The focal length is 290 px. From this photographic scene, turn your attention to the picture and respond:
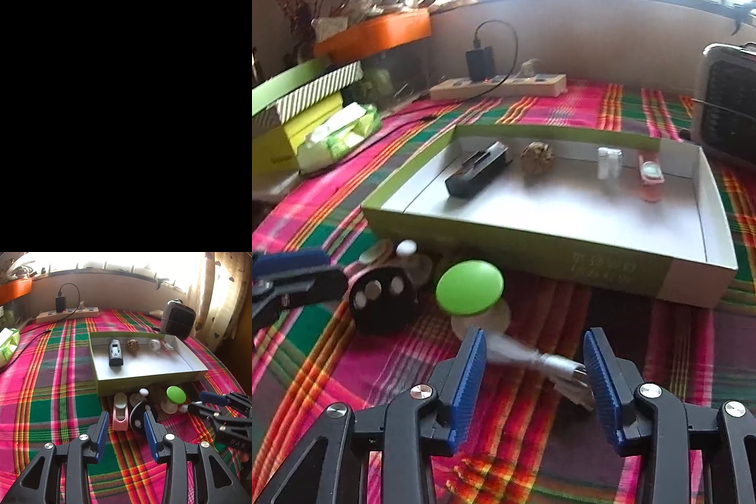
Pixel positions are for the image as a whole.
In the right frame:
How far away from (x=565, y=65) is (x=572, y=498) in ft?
2.17

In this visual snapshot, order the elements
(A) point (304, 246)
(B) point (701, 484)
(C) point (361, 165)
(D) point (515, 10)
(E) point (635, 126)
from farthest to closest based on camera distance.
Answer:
1. (D) point (515, 10)
2. (C) point (361, 165)
3. (E) point (635, 126)
4. (A) point (304, 246)
5. (B) point (701, 484)

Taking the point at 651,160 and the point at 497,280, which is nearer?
the point at 497,280

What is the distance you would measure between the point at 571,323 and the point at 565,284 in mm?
26

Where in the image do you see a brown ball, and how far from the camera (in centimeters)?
(536, 159), 23.4 centimeters

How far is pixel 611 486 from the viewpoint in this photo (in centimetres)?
8.8

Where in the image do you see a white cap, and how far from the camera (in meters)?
(608, 163), 0.217 meters

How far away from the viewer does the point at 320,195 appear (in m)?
0.31

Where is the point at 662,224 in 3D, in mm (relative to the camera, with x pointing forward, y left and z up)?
(189, -114, 21)

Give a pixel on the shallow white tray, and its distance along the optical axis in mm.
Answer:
(716, 252), 145 mm

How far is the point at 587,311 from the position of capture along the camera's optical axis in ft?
0.50

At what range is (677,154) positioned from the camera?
8.41 inches

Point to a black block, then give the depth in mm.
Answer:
(479,169), 236 mm

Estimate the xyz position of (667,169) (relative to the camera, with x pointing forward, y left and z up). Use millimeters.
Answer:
(227, -145, 76)

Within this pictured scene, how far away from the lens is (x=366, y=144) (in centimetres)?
40.0

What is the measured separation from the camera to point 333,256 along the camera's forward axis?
0.22 m

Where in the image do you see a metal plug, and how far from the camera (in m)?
(551, 365), 0.121 m

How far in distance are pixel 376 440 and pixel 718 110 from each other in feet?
1.15

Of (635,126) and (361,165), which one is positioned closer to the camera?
(635,126)

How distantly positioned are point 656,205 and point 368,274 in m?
0.21

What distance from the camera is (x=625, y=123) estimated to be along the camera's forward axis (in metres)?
0.32

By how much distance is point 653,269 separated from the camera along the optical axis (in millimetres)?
137
